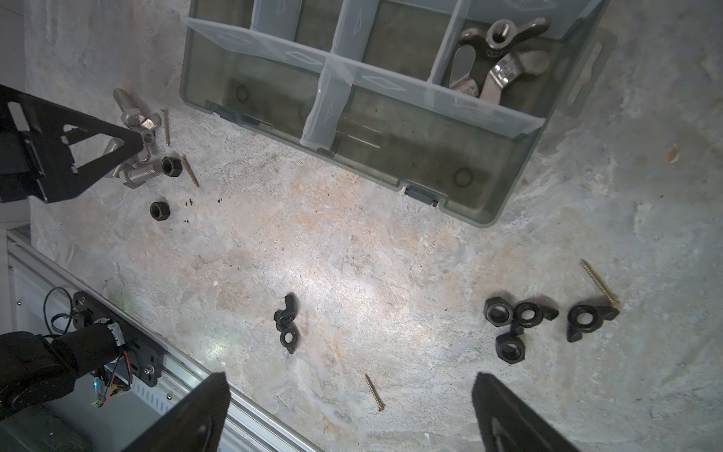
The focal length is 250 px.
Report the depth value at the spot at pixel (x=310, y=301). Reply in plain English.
It's about 29.4 centimeters away.
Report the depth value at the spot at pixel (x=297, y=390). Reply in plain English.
It's about 32.3 centimeters away.
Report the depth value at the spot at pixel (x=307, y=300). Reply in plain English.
It's about 29.5 centimeters away.
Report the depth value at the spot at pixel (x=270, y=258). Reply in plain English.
It's about 30.1 centimeters away.
